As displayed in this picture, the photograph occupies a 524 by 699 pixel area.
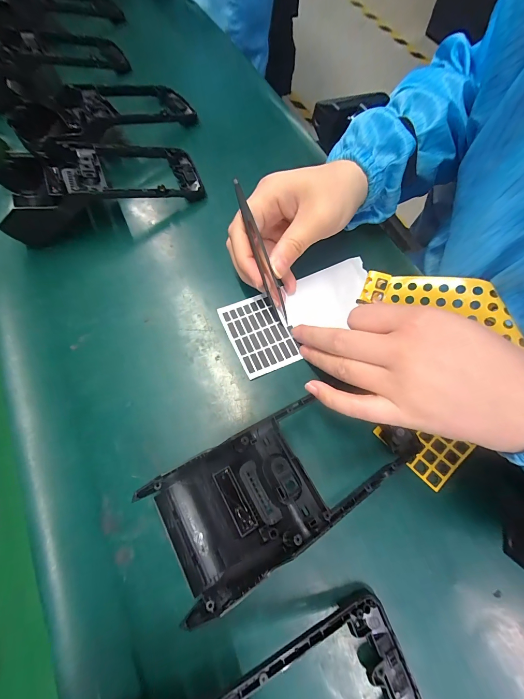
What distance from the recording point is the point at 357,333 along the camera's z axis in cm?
20.0

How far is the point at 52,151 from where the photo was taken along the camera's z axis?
27.9cm

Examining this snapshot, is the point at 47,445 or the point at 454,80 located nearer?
the point at 47,445

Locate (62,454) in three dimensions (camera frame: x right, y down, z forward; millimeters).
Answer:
(-145, 76, 214)

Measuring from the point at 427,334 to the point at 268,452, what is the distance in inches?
4.74

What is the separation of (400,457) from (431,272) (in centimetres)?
21.6

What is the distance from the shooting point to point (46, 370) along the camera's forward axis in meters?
0.235

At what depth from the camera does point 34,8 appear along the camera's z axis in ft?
1.247

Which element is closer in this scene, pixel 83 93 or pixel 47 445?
pixel 47 445

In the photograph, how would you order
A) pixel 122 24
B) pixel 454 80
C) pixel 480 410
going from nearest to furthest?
1. pixel 480 410
2. pixel 454 80
3. pixel 122 24

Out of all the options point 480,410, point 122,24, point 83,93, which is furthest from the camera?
point 122,24

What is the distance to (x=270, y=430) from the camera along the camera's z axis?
194 mm

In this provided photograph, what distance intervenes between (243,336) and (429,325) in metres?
0.137

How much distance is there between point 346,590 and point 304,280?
0.770 feet

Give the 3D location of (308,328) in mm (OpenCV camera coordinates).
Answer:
(36, -17, 229)

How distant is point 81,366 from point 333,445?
8.22 inches

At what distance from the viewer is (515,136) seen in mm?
185

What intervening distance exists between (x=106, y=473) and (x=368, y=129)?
0.326 metres

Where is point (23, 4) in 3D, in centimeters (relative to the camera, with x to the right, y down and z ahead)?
(-30.3, -43.8, 37.6)

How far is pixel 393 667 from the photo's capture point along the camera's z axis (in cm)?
16.8

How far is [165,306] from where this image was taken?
26.5cm

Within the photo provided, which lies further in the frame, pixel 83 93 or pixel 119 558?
pixel 83 93

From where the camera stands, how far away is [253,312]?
0.259 meters
